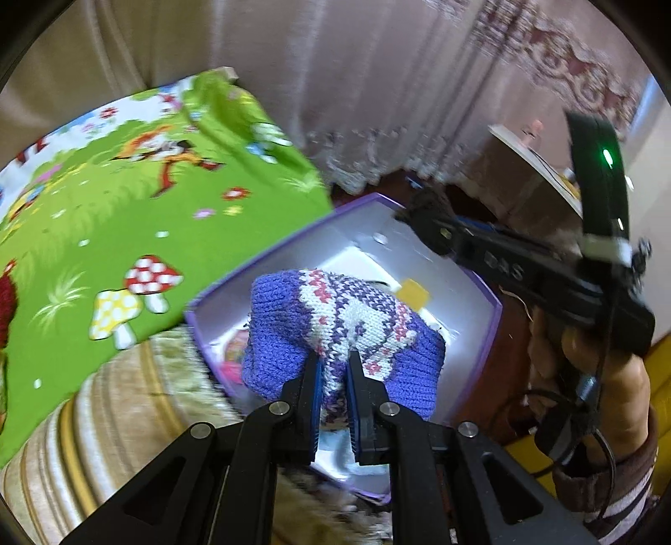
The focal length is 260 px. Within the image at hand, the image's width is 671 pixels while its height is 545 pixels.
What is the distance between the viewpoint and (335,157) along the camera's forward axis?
0.907 metres

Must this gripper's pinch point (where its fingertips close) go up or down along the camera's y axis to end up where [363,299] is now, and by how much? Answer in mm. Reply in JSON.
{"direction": "up", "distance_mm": 30}

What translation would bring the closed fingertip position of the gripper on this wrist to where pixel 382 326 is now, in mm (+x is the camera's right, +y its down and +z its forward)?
(27, -16, 0)

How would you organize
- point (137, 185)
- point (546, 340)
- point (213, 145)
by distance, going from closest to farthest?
point (546, 340) < point (137, 185) < point (213, 145)

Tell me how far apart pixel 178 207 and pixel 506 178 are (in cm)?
179.4

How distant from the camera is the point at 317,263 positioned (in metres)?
0.381

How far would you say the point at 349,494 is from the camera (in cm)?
14.5

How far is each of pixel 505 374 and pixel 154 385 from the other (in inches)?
51.63

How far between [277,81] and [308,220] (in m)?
0.538

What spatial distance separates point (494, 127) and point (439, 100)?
1.396 feet

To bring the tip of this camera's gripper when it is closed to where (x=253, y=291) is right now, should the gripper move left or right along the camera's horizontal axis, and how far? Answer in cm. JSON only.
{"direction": "left", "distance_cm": 3.8}

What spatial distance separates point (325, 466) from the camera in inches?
9.72

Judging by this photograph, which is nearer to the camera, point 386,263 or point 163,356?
point 163,356

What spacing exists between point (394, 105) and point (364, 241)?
0.784 m

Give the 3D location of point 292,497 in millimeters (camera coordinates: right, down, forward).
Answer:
(-21, 118, 110)

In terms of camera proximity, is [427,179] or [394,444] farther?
[427,179]

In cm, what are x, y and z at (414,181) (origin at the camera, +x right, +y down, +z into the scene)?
(58.4, -74.4, 161.2)

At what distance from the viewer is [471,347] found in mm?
300

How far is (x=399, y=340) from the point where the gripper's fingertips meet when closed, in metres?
0.039

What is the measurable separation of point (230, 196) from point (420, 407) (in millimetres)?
301

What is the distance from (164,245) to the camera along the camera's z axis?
0.232m

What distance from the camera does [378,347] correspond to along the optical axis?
5.12 inches

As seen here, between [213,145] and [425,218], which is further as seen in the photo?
[213,145]

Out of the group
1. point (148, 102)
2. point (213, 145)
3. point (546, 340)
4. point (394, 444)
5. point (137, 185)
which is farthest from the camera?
point (148, 102)

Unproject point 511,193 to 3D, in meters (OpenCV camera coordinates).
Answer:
(1.197, -0.637, 1.316)

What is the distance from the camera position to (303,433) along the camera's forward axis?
0.226ft

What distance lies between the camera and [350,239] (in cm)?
40.7
